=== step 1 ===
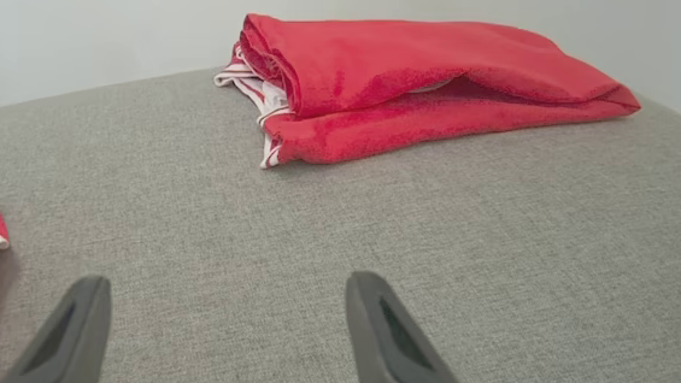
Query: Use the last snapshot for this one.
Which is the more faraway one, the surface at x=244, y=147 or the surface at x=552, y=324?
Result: the surface at x=244, y=147
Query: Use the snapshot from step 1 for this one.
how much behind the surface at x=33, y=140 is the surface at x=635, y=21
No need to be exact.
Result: approximately 44 cm
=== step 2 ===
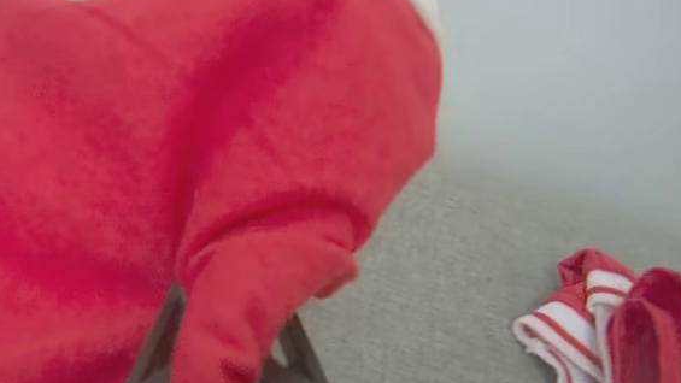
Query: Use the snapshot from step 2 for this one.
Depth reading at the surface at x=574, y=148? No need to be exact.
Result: approximately 43 cm
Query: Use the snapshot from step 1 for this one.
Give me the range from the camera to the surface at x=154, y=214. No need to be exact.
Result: approximately 28 cm
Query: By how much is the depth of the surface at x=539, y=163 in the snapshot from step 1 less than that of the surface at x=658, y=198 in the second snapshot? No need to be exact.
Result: 12 cm
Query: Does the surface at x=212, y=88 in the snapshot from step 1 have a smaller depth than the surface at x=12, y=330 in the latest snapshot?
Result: no
